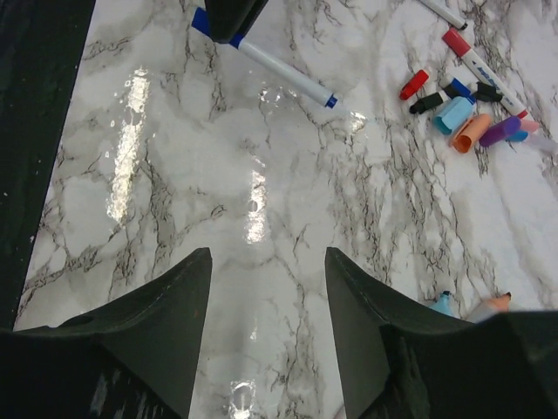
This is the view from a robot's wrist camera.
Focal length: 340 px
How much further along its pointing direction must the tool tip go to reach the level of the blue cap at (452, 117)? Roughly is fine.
0.20 m.
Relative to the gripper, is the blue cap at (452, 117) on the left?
No.
